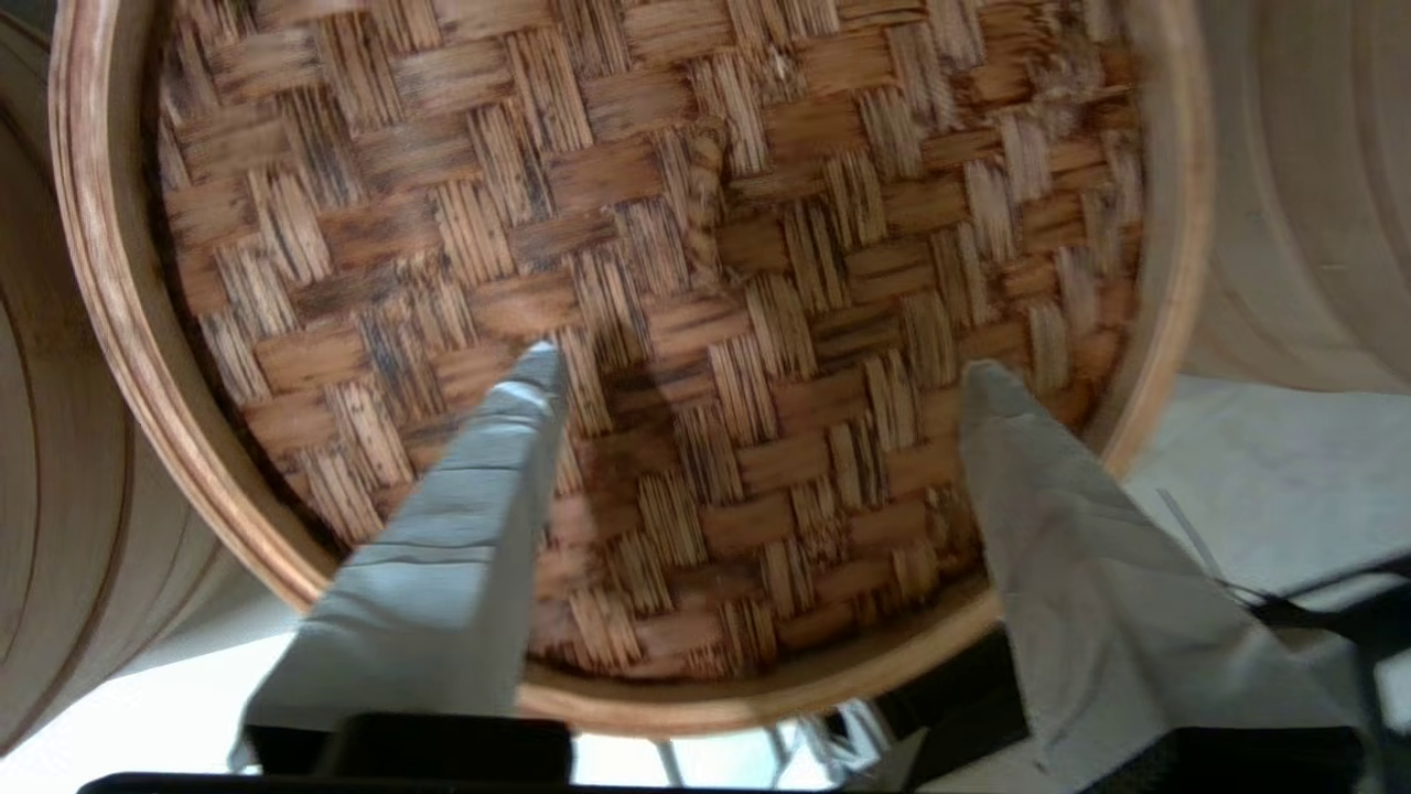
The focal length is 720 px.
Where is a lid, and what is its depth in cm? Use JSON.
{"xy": [682, 276], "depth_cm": 17.7}
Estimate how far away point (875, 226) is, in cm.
18.3
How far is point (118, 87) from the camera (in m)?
0.153
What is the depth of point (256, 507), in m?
0.166
